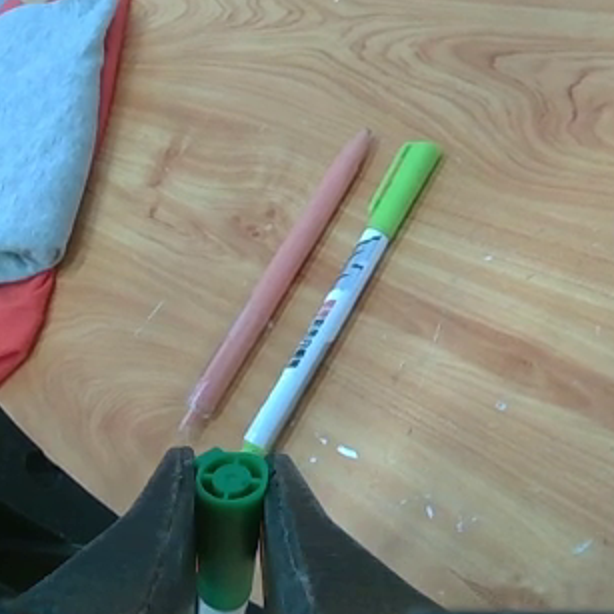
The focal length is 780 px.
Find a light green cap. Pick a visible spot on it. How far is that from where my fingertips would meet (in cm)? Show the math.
Where the fingertips would meet: pixel (204, 469), depth ≈ 14.9 cm
Light green cap: pixel (415, 163), depth ≈ 29.5 cm
Ahead = object depth − fingertip depth = 29.5 − 14.9 = 14.6 cm
Right of the fingertips ≈ 7.3 cm
Down from the fingertips ≈ -9.7 cm
Total distance = √(ahead² + right² + down²) = √(14.6² + 7.3² + (-9.7)²) = 19.0 cm
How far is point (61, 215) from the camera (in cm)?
40.9
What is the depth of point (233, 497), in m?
0.127
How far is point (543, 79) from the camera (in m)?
0.291
